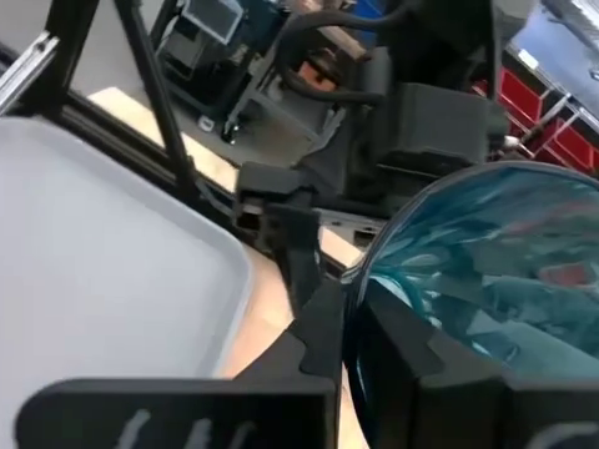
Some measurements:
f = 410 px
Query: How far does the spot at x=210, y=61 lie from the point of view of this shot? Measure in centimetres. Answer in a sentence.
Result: Seen from the camera, the spot at x=210, y=61 lies at a depth of 257.6 centimetres.
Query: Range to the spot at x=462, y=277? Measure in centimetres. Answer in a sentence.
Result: The distance between the lens and the spot at x=462, y=277 is 14.1 centimetres.
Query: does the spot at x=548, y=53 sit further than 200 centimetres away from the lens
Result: Yep
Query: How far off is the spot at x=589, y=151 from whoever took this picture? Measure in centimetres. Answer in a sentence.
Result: The spot at x=589, y=151 sits 342.5 centimetres from the camera.
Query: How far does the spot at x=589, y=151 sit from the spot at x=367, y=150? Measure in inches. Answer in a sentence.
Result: Taking depth into account, the spot at x=367, y=150 and the spot at x=589, y=151 are 160.4 inches apart.
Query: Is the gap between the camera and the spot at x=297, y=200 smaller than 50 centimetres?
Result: Yep
